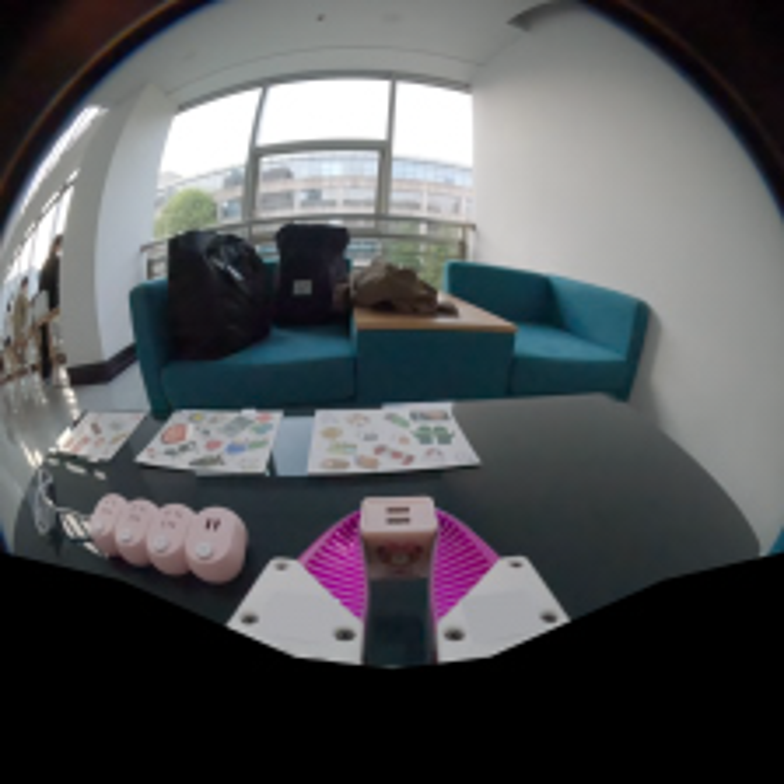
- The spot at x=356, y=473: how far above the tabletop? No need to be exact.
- Its height is 0.00 meters.
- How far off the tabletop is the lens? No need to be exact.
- It's 0.24 meters up.
